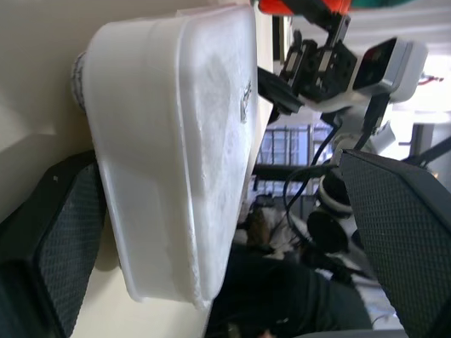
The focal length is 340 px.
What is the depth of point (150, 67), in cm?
6.6
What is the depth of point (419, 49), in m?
0.25
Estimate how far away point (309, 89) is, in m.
0.31
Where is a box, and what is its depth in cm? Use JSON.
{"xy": [175, 142], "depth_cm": 6.9}
